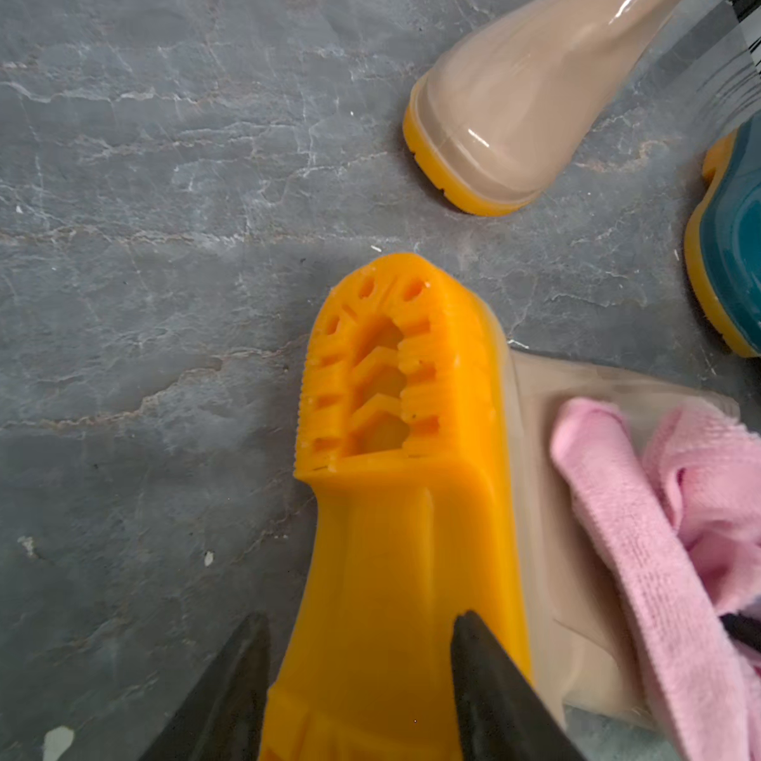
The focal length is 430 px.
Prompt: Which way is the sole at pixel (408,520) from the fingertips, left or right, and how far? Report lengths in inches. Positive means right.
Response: 0.5

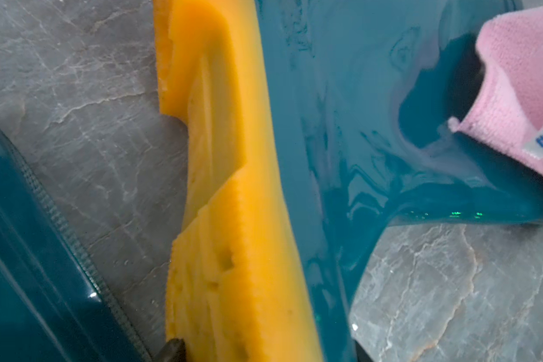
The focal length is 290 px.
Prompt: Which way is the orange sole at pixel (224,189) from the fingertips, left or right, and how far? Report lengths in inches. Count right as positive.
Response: -0.4

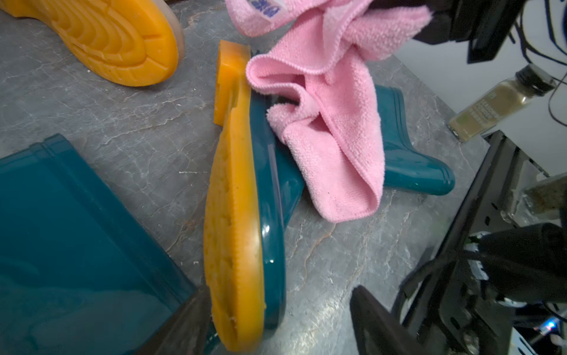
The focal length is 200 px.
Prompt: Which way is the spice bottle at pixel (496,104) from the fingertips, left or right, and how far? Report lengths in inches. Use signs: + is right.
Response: 12.3

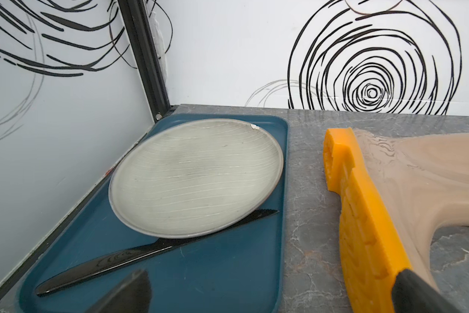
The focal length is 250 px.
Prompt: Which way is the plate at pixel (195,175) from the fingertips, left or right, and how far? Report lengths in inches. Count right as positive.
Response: -3.7

